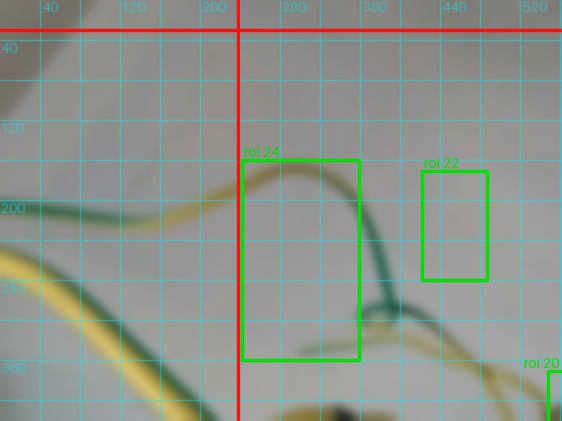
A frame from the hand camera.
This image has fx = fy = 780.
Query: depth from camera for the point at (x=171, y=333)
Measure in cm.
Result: approximately 46.5 cm
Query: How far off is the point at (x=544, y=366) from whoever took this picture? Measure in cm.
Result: approximately 32.9 cm
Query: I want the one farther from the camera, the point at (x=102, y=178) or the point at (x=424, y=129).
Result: the point at (x=102, y=178)
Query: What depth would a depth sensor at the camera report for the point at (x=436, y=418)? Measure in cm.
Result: approximately 34.9 cm
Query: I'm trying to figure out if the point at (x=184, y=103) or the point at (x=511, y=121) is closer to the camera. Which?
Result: the point at (x=511, y=121)
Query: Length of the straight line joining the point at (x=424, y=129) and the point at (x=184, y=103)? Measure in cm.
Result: approximately 19.6 cm
